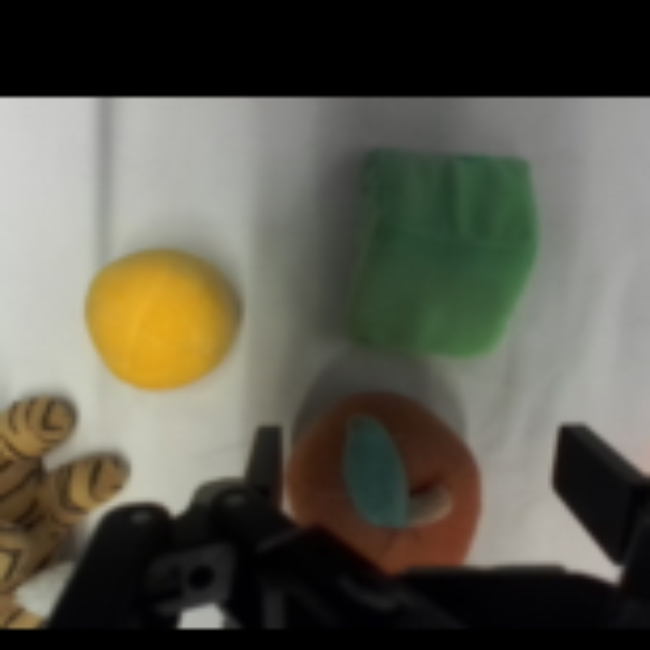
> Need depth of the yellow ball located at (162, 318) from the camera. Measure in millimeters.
218 millimeters.
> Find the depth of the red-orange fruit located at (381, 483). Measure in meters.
0.204 meters.
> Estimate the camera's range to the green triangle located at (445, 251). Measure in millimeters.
230 millimeters.
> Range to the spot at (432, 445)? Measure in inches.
8.4 inches.
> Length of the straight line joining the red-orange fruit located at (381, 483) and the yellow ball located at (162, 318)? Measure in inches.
4.5 inches.
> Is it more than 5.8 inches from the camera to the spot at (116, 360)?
Yes.
